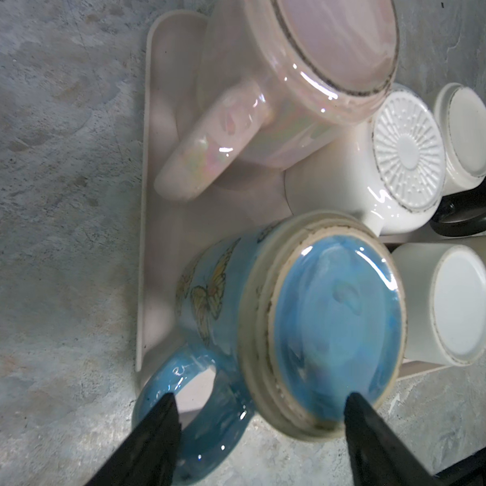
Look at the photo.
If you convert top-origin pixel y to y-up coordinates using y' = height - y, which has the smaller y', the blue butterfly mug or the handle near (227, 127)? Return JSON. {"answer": "the blue butterfly mug"}
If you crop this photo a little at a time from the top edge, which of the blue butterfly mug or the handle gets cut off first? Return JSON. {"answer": "the handle"}
